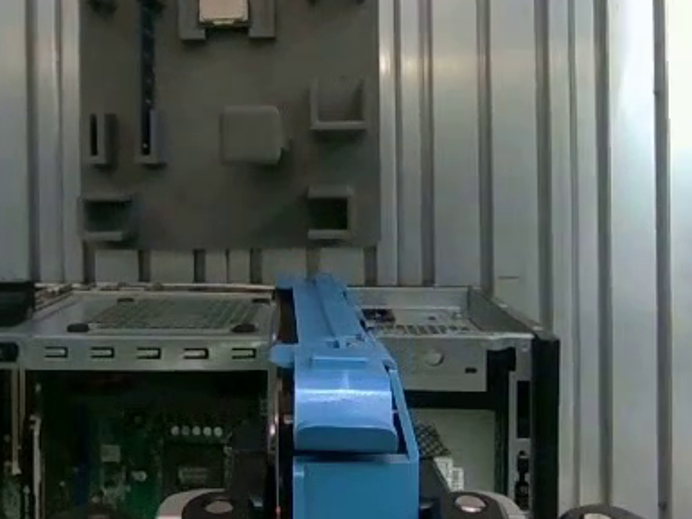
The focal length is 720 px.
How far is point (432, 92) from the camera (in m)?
0.495
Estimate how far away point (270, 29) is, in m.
0.483
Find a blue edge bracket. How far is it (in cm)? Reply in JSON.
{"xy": [354, 446], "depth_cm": 12.3}
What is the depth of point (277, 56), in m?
0.490
